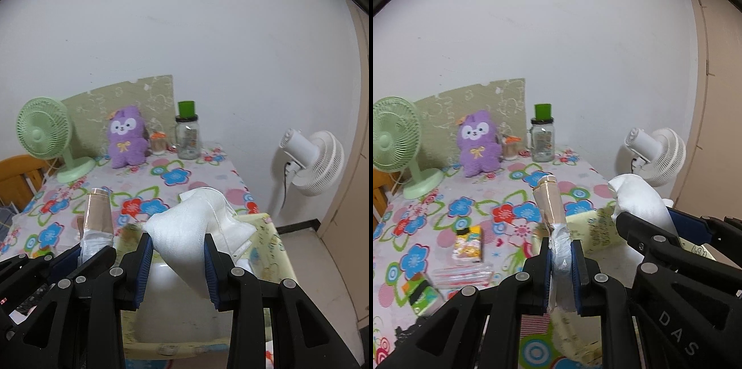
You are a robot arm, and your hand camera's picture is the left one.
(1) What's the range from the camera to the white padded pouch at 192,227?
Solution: roughly 11.1 centimetres
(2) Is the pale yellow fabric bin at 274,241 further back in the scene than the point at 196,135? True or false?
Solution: false
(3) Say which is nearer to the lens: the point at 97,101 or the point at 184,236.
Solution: the point at 184,236
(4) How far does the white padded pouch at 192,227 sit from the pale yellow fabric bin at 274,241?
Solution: roughly 12.9 centimetres
